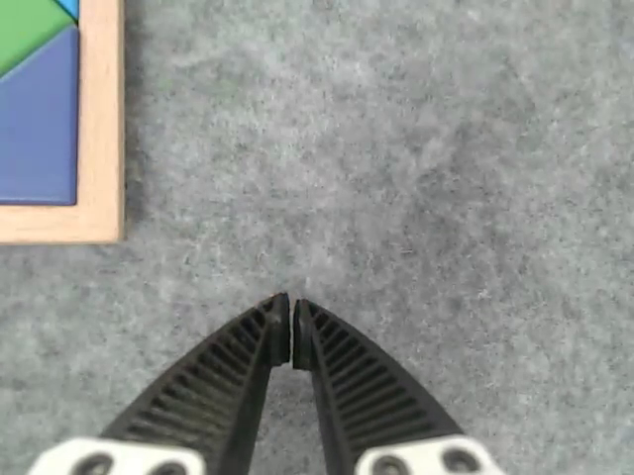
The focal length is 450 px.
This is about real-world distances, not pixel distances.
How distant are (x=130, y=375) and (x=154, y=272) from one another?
0.093 feet

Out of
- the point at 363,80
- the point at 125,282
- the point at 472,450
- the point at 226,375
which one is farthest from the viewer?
the point at 363,80

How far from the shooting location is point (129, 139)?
0.13 metres

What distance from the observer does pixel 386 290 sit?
0.14 meters

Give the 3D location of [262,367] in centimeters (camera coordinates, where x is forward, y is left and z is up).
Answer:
(10.3, 1.2, -3.1)

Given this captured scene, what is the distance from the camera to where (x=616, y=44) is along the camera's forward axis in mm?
171

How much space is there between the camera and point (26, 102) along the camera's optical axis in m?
0.11

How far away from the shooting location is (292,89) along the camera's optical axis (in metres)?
0.14

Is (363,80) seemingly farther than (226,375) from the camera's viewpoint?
Yes

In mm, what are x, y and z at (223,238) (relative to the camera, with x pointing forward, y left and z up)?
(132, 26, -2)

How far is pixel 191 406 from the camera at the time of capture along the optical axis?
0.09 metres

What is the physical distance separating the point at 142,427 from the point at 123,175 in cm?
6.8

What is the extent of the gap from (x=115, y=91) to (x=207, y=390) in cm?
8.1

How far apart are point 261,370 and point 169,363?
3.7cm

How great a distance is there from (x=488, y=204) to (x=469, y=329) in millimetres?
43

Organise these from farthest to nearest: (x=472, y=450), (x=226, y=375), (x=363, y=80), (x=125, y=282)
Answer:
1. (x=363, y=80)
2. (x=125, y=282)
3. (x=226, y=375)
4. (x=472, y=450)

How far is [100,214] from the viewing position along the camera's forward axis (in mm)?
116

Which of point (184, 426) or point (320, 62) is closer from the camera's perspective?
point (184, 426)

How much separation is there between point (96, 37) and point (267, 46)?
48 millimetres

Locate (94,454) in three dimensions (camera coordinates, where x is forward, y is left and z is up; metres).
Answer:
(0.071, 0.034, -0.035)

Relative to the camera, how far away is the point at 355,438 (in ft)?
0.27

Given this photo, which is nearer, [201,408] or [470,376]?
[201,408]

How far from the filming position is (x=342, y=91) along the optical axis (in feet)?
0.47
